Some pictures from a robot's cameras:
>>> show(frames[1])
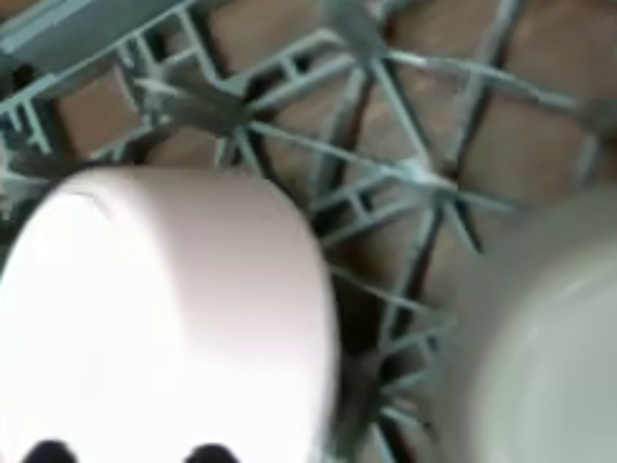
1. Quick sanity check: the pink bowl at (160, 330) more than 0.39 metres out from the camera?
No
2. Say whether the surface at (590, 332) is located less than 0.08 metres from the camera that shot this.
No
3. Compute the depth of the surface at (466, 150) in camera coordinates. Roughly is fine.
0.29 metres
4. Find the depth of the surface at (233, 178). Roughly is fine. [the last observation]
0.23 metres
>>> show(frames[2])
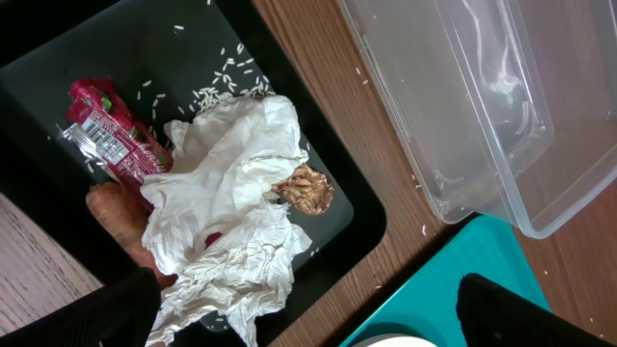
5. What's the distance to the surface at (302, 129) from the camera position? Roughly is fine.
0.27 metres
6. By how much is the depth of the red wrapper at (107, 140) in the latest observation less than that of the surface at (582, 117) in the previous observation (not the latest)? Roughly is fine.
0.09 metres
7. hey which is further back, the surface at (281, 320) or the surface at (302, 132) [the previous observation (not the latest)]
The surface at (302, 132)
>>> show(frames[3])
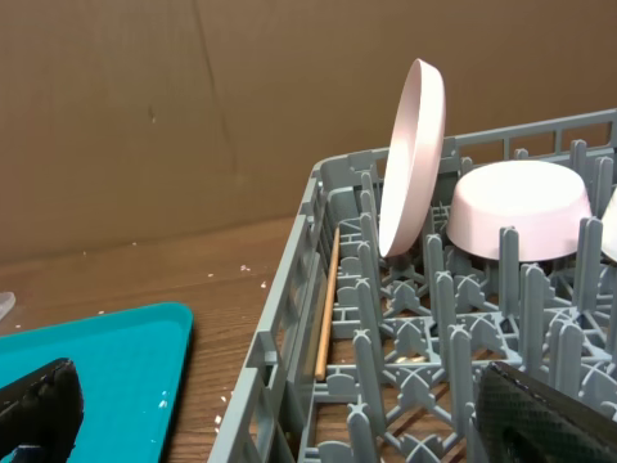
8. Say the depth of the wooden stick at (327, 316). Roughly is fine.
0.37 metres
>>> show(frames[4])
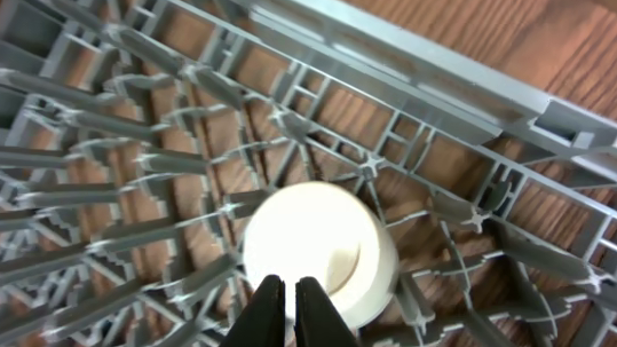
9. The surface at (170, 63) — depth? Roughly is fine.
0.25 metres
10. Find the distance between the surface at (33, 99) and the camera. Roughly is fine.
0.28 metres
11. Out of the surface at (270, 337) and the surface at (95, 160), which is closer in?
The surface at (270, 337)
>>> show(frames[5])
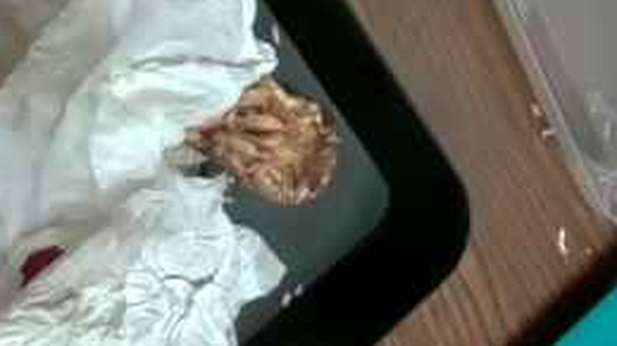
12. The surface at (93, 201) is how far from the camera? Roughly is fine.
0.23 metres
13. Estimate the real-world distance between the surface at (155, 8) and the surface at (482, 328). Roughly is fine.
0.20 metres
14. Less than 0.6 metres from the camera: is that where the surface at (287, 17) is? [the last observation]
Yes
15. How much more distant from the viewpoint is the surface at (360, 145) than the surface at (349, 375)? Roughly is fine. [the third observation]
0.28 metres
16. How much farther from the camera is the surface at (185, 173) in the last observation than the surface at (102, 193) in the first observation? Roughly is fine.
0.05 metres
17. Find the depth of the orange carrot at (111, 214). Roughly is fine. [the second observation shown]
0.20 metres
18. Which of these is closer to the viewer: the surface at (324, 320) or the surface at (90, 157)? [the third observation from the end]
The surface at (324, 320)
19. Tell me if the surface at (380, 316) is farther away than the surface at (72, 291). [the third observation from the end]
No
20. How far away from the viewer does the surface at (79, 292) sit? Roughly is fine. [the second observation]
0.23 metres
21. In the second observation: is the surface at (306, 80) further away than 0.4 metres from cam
No
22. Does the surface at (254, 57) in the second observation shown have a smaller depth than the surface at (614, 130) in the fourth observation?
No
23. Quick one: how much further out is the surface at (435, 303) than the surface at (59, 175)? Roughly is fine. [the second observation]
0.14 metres
